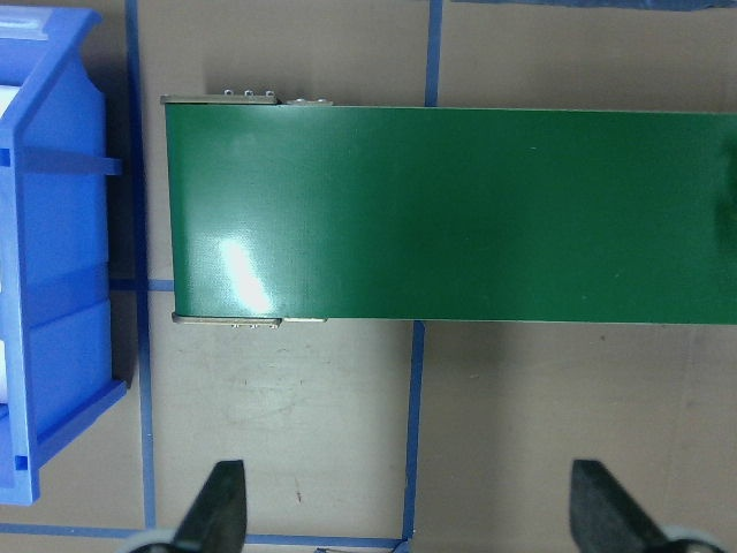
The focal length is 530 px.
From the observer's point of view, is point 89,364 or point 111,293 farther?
point 111,293

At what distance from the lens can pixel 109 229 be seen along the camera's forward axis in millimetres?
450

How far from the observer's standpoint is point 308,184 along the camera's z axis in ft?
1.231

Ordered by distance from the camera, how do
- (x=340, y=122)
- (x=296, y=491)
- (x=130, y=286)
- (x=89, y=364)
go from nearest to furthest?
(x=340, y=122), (x=89, y=364), (x=130, y=286), (x=296, y=491)

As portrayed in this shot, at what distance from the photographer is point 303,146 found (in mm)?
370

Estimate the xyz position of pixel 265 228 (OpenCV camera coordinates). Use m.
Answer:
(-0.076, -0.036, 0.380)

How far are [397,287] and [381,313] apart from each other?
0.074 feet

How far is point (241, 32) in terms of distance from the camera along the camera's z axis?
0.423m

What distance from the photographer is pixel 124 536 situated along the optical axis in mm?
499

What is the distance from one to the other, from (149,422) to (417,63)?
386mm

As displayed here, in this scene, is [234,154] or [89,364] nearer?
[234,154]

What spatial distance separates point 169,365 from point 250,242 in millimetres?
163

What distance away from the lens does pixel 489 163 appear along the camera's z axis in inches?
14.64

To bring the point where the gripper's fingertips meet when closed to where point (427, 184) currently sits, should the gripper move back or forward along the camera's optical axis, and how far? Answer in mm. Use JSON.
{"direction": "forward", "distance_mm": 215}

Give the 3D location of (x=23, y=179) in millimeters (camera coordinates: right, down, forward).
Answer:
(-206, -59, 316)

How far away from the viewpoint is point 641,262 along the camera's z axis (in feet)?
1.258

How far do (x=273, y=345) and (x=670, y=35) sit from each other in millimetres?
412

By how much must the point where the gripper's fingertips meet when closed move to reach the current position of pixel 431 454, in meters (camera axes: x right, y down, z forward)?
(0.042, 0.102, 0.324)

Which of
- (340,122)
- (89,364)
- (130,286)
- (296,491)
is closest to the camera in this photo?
(340,122)

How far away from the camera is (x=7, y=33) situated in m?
0.361

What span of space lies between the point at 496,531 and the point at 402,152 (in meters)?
0.360

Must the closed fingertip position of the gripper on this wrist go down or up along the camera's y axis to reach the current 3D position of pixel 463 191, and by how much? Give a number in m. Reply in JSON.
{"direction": "up", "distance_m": 0.119}

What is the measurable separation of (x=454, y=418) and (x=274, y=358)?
169mm

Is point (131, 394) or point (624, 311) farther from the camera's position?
point (131, 394)

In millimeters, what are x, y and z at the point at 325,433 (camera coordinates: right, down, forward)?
(-42, 140, 481)

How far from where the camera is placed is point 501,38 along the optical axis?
1.390 feet

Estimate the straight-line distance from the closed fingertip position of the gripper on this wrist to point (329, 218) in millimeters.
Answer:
244
